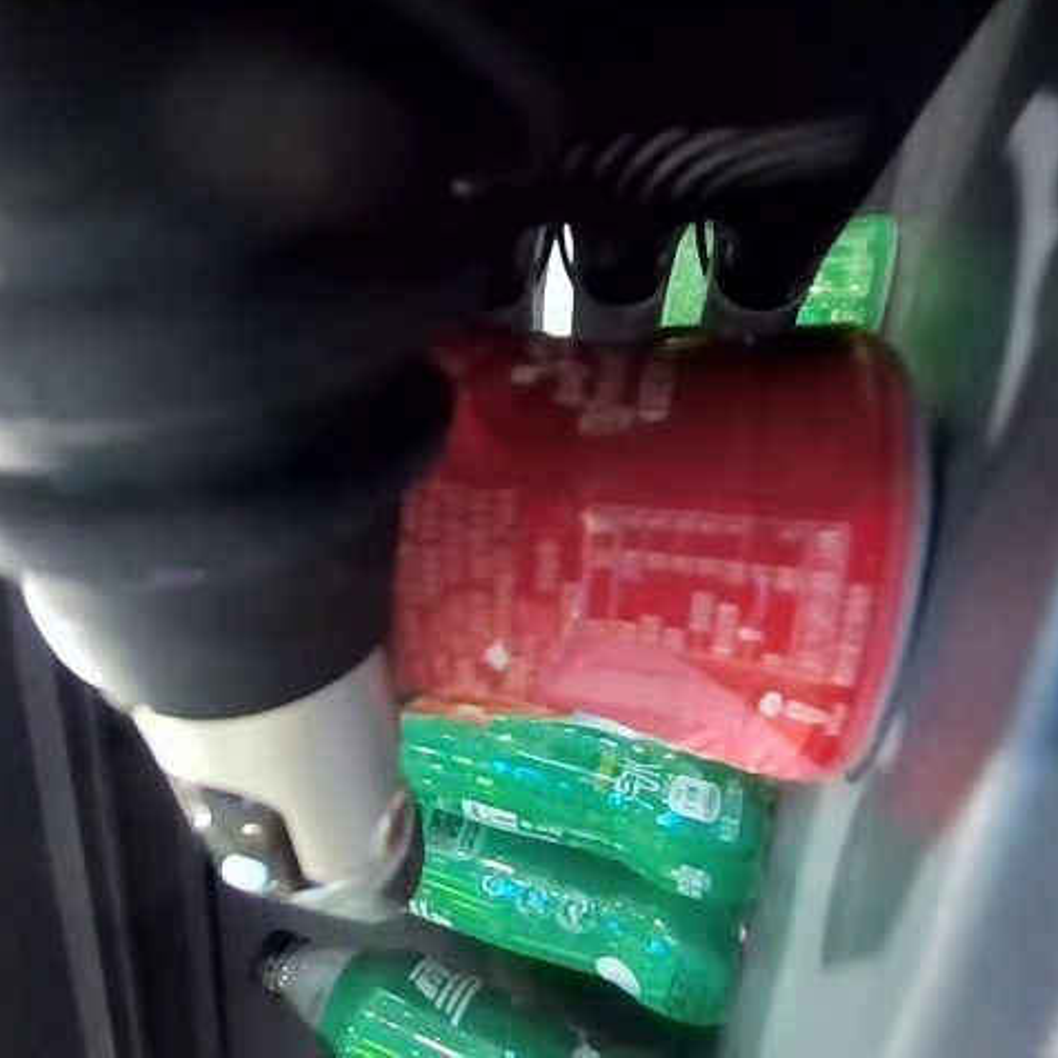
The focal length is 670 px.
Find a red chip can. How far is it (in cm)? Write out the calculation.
Position in the image: (661, 545)
Edges: (630, 728), (694, 346)
Apparent size = √((694 - 630)² + (728 - 346)²) = 387 px
Real size ≈ 5.6 cm
Distance = focal length × real size / apparent size = 670 × 5.6 / 387 = 9.7 cm
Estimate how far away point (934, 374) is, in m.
0.103
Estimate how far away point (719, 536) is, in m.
0.089
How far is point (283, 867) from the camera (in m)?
0.087
